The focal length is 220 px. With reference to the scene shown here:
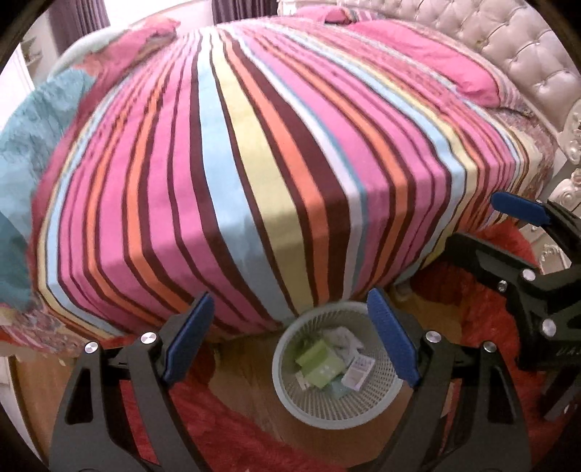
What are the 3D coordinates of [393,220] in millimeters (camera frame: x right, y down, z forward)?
(113, -18, 227)

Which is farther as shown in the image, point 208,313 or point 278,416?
point 278,416

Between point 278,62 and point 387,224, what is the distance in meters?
0.374

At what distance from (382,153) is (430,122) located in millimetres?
132

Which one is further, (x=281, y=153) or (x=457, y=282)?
(x=457, y=282)

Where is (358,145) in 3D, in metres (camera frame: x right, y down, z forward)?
(0.073, -0.098, 0.217)

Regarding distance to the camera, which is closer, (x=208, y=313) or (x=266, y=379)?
(x=208, y=313)

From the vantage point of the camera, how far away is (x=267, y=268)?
0.225 meters

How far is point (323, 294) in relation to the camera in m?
0.319

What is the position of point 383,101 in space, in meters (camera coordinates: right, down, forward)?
(0.138, -0.201, 0.267)

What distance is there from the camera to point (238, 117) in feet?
0.788

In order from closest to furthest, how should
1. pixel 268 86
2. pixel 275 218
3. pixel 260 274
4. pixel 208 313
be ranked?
pixel 208 313 → pixel 275 218 → pixel 260 274 → pixel 268 86

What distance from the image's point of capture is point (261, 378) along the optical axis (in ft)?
1.751

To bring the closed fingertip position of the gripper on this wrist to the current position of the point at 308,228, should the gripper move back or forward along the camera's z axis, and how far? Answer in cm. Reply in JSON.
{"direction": "forward", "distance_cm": 7.3}

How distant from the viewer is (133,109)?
29.0 centimetres

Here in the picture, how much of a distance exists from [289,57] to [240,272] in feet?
1.428

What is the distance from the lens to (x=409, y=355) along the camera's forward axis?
2.49 inches

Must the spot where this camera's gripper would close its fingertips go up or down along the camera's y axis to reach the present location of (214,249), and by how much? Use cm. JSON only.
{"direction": "up", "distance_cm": 2.4}

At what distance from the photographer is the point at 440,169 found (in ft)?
0.707

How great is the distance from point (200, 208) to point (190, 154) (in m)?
0.074

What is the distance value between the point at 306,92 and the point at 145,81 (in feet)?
1.433

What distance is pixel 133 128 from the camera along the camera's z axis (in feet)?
0.837

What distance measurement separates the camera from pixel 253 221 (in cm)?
18.8

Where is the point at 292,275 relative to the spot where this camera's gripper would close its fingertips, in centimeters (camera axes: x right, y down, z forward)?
(0.2, 0.8, 12.0)

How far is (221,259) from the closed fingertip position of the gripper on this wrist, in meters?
0.093

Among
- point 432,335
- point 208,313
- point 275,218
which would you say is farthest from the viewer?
point 275,218

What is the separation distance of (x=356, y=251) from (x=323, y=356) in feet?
1.051
